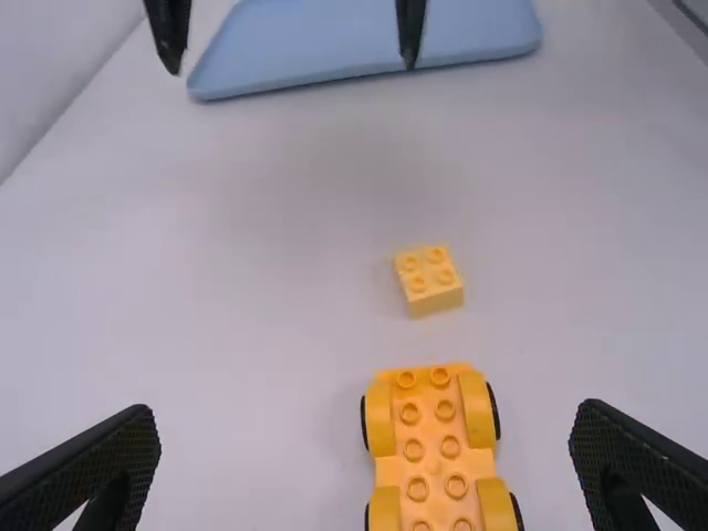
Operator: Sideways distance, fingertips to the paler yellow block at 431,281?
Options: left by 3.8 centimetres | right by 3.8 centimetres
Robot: right by 3.8 centimetres
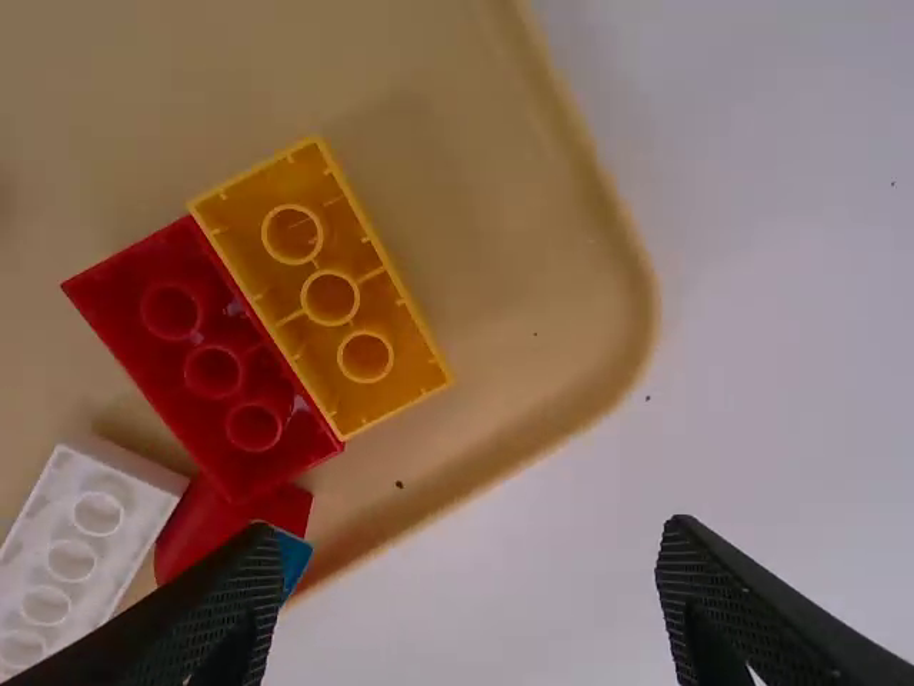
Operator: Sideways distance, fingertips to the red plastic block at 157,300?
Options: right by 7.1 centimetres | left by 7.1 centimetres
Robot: left by 7.1 centimetres
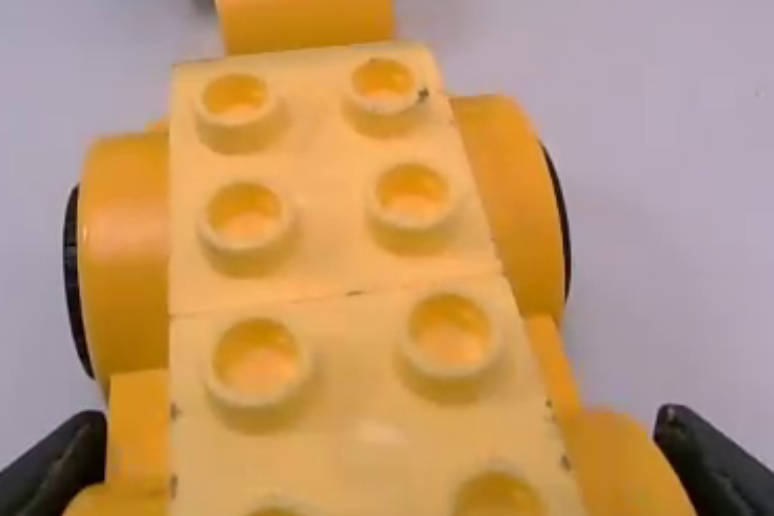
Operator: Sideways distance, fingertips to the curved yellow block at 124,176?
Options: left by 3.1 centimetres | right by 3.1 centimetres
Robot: left by 3.1 centimetres
